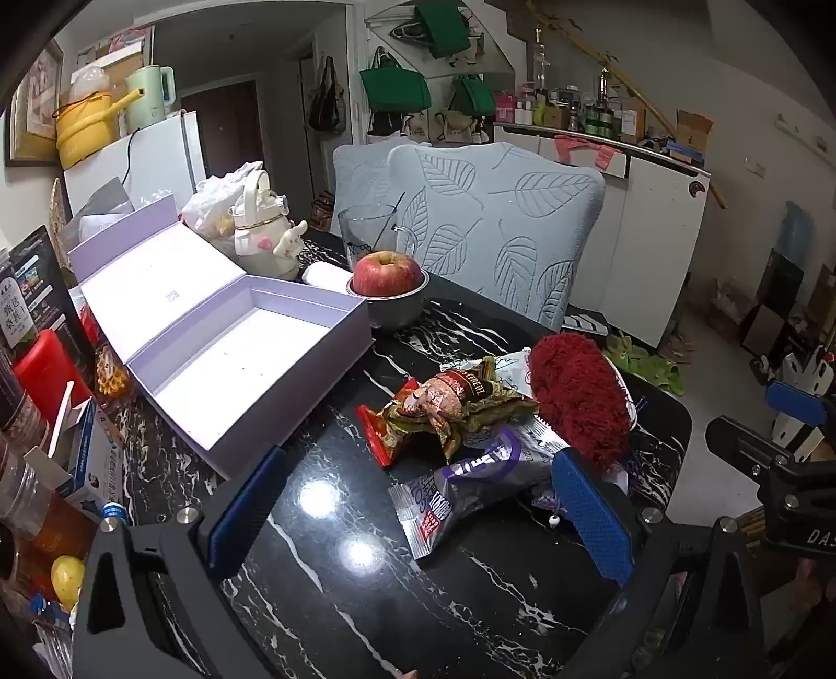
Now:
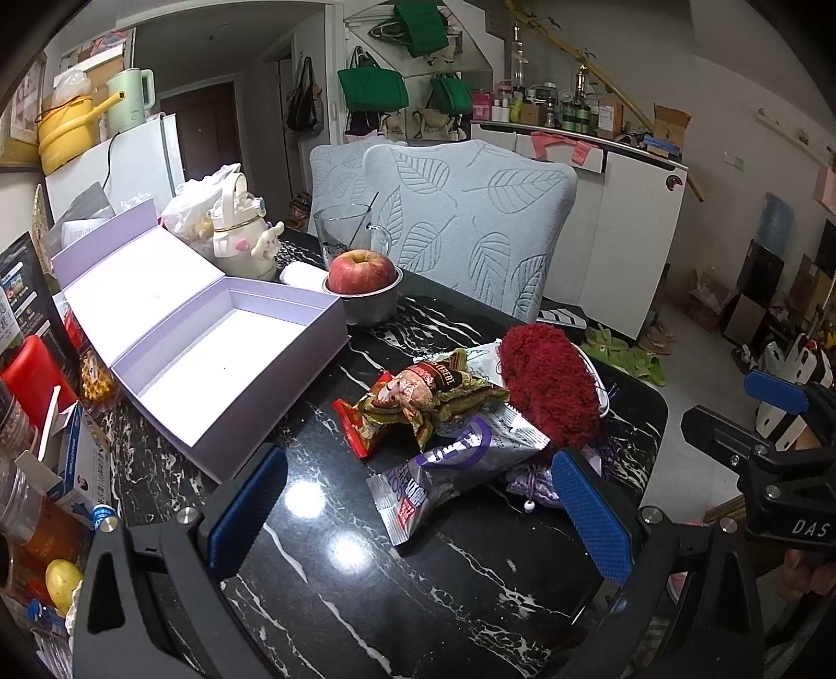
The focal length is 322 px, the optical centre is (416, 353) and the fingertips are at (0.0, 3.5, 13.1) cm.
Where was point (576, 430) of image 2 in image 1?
[607, 445]
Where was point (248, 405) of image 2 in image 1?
[269, 408]
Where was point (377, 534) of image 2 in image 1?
[397, 546]
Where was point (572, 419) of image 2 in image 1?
[604, 434]
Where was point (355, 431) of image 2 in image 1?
[378, 438]
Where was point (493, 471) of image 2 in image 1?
[521, 486]
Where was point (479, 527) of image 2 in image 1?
[502, 542]
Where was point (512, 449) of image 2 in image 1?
[541, 464]
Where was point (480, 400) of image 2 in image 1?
[510, 411]
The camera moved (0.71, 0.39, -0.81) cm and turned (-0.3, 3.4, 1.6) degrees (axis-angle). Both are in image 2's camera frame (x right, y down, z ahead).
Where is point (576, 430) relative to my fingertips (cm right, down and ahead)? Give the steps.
Same point in image 1: (607, 445)
Lens distortion: too large to triangulate
Depth ≈ 18.2 cm
Right of the camera ≈ 10.1 cm
Down from the camera ≈ 4.9 cm
Offset = (right, down, depth) - fingertips = (10.1, 4.9, 18.2) - (0.0, 3.5, 13.1) = (10.1, 1.4, 5.1) cm
Between the fingers? no
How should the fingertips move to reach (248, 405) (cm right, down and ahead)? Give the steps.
Same point in image 1: (269, 408)
Lens distortion: too large to triangulate
Depth ≈ 24.0 cm
Right of the camera ≈ -14.0 cm
Down from the camera ≈ 4.4 cm
Offset = (right, down, depth) - fingertips = (-14.0, 4.4, 24.0) - (0.0, 3.5, 13.1) = (-14.0, 0.9, 10.9) cm
Between the fingers? no
